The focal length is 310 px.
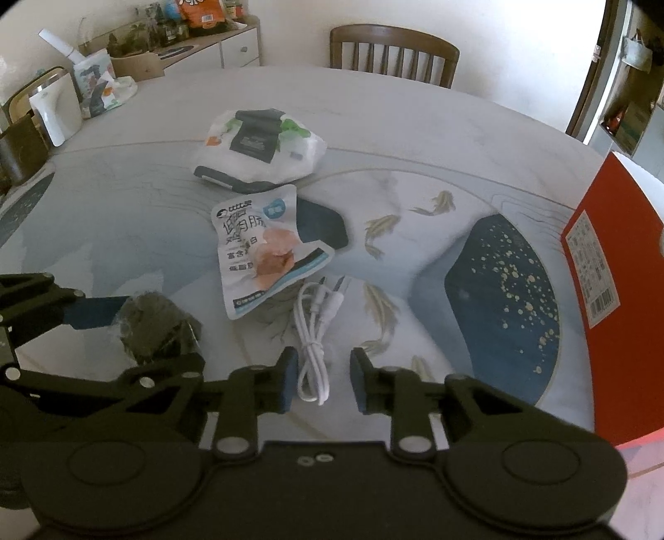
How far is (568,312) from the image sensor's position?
0.189m

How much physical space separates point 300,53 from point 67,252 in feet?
3.708

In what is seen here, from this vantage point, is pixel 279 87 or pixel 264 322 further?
pixel 279 87

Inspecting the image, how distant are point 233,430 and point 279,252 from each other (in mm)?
143

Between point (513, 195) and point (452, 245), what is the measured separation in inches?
4.84

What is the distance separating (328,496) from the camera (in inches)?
1.70

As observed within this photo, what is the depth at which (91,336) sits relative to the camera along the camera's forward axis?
0.170 metres

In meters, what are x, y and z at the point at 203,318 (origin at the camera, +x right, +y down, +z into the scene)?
(-0.078, 0.022, 0.183)

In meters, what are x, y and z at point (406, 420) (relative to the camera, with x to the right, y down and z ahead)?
(0.019, 0.032, 0.066)

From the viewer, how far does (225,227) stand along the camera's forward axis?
0.731ft

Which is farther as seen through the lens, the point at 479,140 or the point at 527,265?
the point at 479,140

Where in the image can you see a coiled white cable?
[313,357]

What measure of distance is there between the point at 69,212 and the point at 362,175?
0.322 metres

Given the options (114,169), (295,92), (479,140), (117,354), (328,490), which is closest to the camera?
(328,490)

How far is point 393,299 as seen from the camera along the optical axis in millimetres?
195

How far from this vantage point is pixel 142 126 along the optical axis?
1.156 feet

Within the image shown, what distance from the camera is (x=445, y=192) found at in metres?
0.262

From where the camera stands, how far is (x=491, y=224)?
24.0 cm
